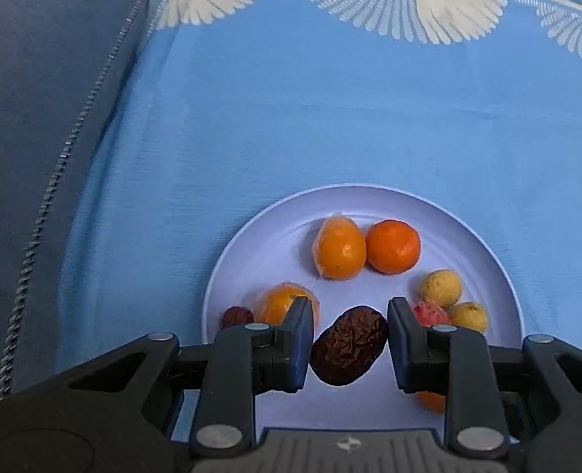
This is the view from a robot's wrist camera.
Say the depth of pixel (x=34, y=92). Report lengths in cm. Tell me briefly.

That's 24.2 centimeters.

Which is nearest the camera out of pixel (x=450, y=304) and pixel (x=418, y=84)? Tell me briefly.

Pixel (x=450, y=304) is in front.

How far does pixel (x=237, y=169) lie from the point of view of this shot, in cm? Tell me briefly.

33.8 centimeters, roughly.

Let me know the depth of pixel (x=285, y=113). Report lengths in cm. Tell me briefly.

37.1 centimeters from the camera.

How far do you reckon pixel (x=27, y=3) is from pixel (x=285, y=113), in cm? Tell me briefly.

Approximately 23.2 centimeters.

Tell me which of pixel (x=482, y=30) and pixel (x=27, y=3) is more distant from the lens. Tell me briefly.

Pixel (x=482, y=30) is farther.

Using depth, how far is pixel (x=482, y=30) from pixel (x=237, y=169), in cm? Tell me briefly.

Somewhere around 34.4 centimeters.

